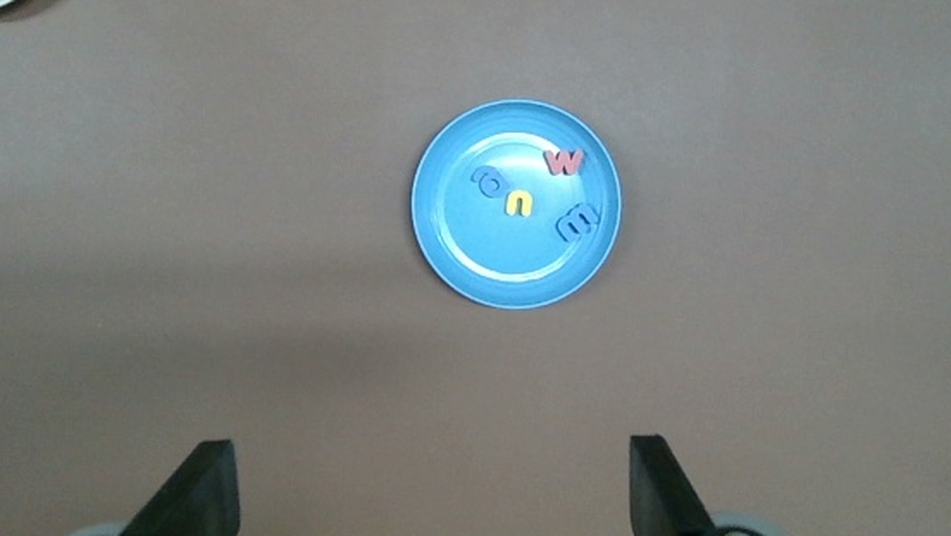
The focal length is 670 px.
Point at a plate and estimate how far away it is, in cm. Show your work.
Location: (515, 197)
Opposite edges: (412, 204), (621, 204)
Apparent size = 621 − 412 = 209 px
Actual size ≈ 19.8 cm
Depth = focal length × actual size ÷ apparent size = 670 × 19.8 ÷ 209 = 63.5 cm
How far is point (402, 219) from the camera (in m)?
0.651
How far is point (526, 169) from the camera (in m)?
0.648
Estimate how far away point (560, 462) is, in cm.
66.8
